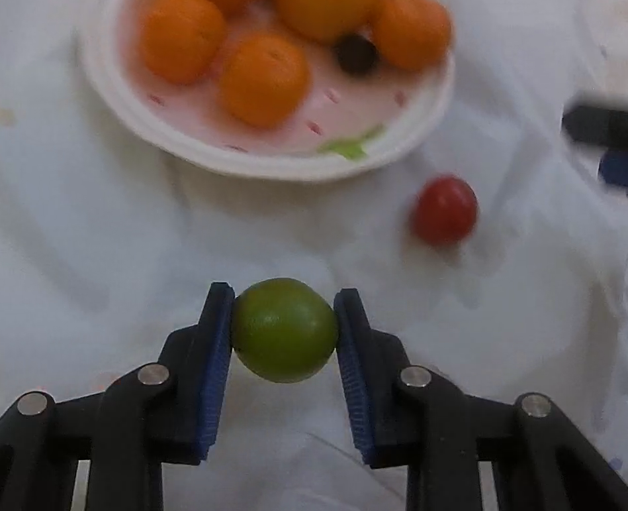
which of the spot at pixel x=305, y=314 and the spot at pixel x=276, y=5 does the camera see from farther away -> The more distant is the spot at pixel x=276, y=5.
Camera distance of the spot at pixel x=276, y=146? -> Estimated at 7.2 in.
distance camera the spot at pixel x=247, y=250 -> It's about 6.8 in away.
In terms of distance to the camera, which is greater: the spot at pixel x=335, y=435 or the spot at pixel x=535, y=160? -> I'd go with the spot at pixel x=535, y=160.
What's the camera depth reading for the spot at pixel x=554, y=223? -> Maybe 8.2 in.
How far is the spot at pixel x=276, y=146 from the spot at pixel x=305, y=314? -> Best guess: 4.0 in.
